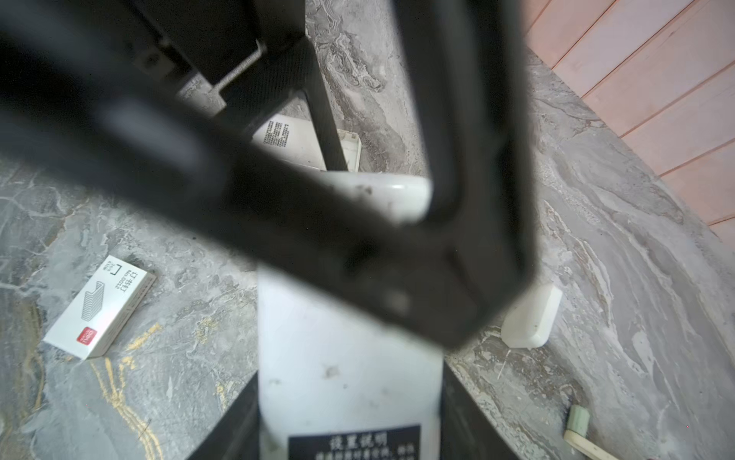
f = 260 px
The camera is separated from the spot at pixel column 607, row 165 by 0.333 meters.
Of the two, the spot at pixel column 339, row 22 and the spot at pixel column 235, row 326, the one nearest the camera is the spot at pixel column 235, row 326.
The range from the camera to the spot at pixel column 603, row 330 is 0.243 meters.
